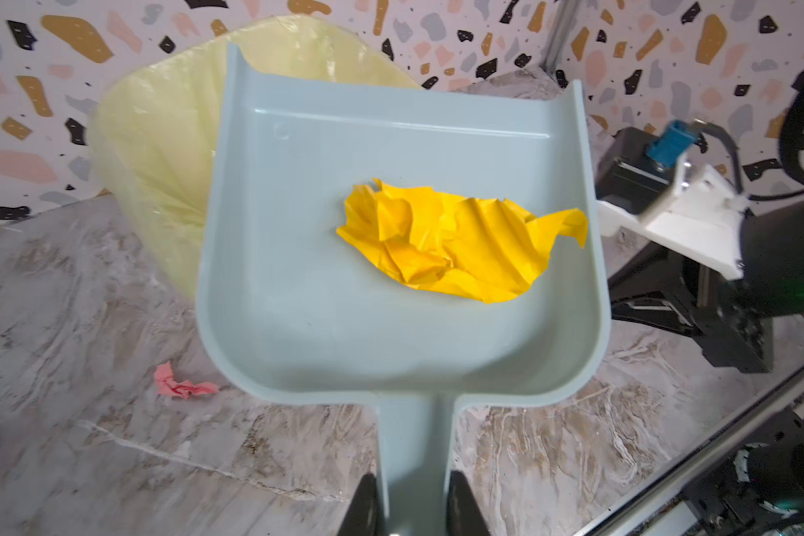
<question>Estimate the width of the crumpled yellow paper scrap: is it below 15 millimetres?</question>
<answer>no</answer>
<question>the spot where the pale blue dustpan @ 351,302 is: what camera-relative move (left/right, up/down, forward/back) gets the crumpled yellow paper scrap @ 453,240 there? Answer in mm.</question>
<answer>left by 37, down by 21, back by 3</answer>
